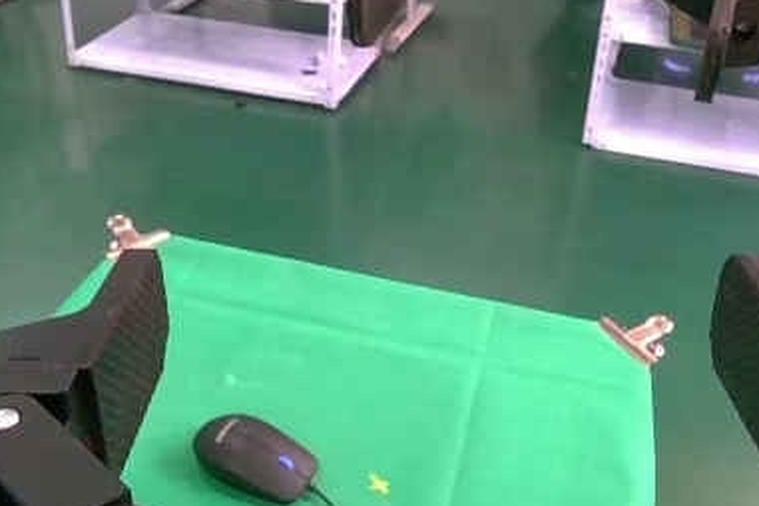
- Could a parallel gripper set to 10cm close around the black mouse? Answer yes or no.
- yes
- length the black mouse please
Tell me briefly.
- The length of the black mouse is about 10.0cm.
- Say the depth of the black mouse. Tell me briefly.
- The black mouse sits 68.6cm from the camera.
